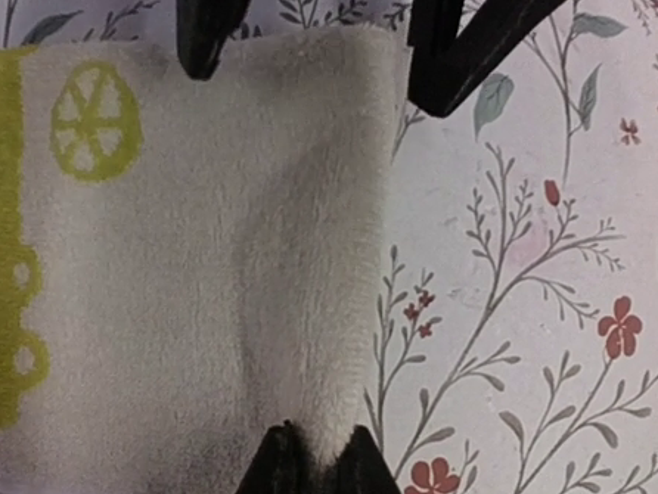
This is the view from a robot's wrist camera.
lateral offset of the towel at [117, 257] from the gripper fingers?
5 centimeters to the left.
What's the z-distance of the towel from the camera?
12 centimeters.
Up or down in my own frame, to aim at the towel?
Up.
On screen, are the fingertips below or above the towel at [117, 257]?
Below.
